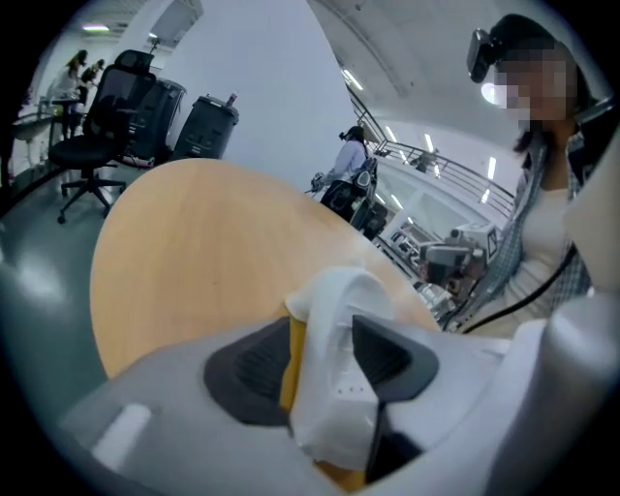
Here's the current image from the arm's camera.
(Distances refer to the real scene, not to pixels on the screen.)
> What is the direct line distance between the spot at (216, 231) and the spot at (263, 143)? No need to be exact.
298 cm
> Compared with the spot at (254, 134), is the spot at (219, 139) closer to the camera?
yes
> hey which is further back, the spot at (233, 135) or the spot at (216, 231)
the spot at (233, 135)
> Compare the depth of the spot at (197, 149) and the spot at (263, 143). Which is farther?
the spot at (263, 143)
